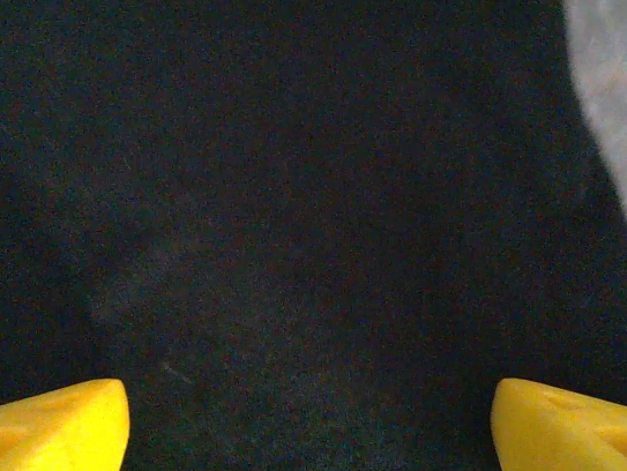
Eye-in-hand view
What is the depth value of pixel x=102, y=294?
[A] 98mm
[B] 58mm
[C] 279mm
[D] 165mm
A

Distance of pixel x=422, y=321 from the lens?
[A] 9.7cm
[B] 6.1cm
A

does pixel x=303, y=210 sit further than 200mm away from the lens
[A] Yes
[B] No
B

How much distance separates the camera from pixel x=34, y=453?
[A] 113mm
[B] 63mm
B

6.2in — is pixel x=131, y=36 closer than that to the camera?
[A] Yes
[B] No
A

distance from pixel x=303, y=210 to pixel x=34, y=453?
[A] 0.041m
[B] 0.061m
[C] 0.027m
B

